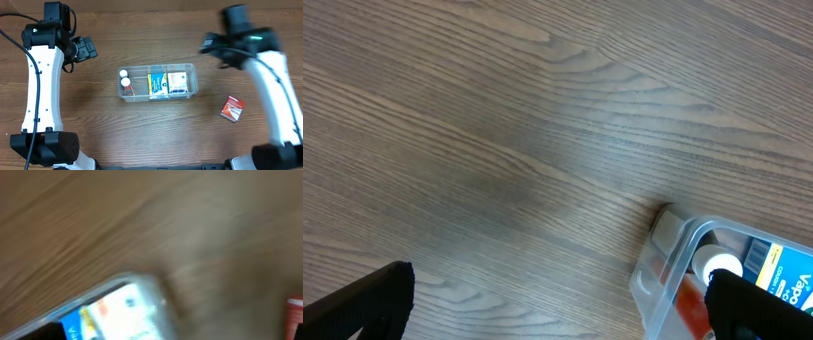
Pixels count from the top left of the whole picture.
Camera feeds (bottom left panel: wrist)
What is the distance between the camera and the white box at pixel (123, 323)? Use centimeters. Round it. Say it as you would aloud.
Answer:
thirty-four centimetres
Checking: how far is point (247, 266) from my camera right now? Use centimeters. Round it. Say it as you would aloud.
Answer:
thirty-three centimetres
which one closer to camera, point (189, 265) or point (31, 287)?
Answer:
point (189, 265)
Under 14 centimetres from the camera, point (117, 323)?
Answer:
no
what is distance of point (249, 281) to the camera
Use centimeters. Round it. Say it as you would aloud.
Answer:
thirty-three centimetres
